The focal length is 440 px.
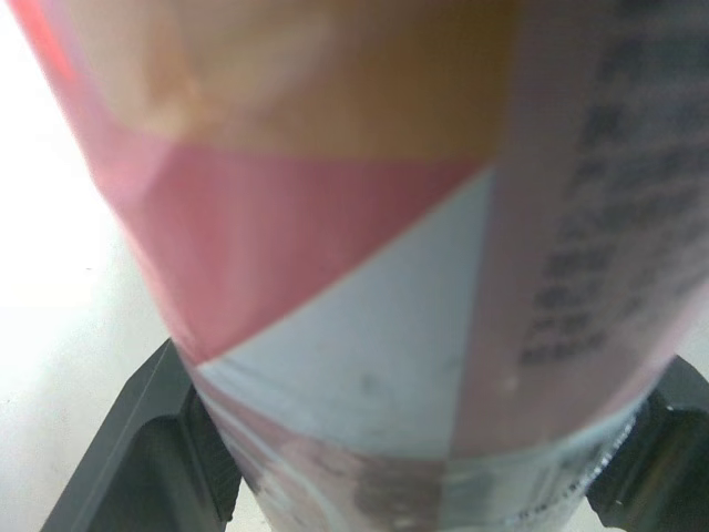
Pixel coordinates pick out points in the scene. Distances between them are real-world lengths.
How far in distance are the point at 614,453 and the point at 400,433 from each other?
0.035m

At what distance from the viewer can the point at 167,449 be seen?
0.202 ft

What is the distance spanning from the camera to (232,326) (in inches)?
2.21

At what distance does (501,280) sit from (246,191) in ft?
0.095

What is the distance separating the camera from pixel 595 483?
0.221ft

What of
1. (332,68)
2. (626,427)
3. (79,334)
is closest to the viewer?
(332,68)

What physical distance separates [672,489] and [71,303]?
0.160m

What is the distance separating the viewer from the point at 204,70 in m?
0.043

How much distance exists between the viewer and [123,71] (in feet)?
0.152

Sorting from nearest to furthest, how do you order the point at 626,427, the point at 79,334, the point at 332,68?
1. the point at 332,68
2. the point at 626,427
3. the point at 79,334

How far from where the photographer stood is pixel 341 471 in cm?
6.0

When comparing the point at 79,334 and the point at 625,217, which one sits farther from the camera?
the point at 79,334

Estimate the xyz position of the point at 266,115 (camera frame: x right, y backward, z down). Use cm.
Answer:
(-0.9, -4.3, -1.5)

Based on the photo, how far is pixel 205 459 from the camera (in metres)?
0.065

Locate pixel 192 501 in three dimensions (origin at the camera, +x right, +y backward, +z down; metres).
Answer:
(-0.025, -0.065, 0.035)

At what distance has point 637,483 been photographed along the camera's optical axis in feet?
0.205

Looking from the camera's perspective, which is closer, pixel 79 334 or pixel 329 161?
pixel 329 161

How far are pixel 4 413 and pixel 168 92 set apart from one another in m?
0.150

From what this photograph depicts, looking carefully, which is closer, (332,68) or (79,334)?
(332,68)

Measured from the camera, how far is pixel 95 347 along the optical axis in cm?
13.7

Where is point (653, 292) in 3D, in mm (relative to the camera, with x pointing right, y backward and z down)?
(38, -54, 3)
